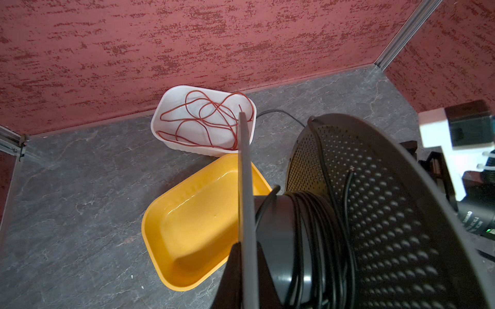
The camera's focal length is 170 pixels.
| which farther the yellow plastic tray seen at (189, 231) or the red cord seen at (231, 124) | the red cord |
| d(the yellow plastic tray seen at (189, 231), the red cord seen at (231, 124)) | 27.4 cm |
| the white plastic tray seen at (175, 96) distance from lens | 46.2 cm |
